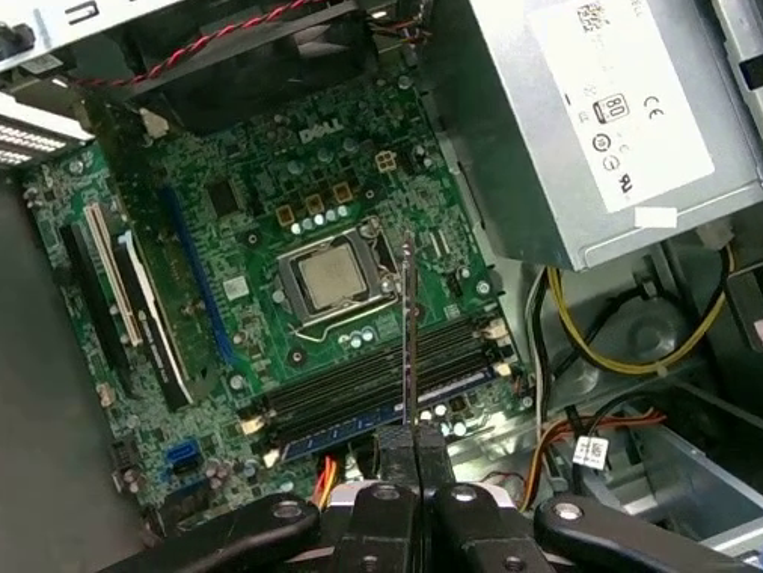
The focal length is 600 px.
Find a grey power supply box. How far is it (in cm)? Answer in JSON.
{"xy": [587, 94], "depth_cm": 21.8}
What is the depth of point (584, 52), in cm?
21.9
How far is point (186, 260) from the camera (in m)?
0.34
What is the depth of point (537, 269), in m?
0.36
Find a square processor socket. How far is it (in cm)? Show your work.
Pixel: (334, 278)
Endpoints: (286, 297), (391, 254)
Span in pixels = √((391 - 286)² + (297 - 254)²) = 113 px
Physical span ≈ 6.6 cm
Distance = focal length × physical span / span in pixels = 600 × 6.6 / 113 = 35.0 cm
